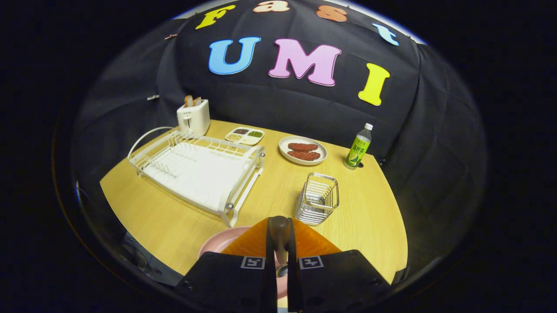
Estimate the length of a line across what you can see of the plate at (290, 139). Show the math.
Actual span ≈ 19.3 cm
Edge pixels: (279, 147), (326, 154)
Span in the image = √((326 - 279)² + (154 - 147)²) = 48 px
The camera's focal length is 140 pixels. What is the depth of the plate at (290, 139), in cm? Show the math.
Distance from the camera = focal length · actual span / span in the image = 140 · 19.3 / 48 = 56.3 cm
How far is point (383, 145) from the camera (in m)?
0.753
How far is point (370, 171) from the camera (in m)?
0.523
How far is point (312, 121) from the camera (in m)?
0.713
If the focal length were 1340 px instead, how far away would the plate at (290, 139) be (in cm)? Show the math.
Distance from the camera = focal length · actual span / span in the image = 1340 · 19.3 / 48 = 538.8 cm
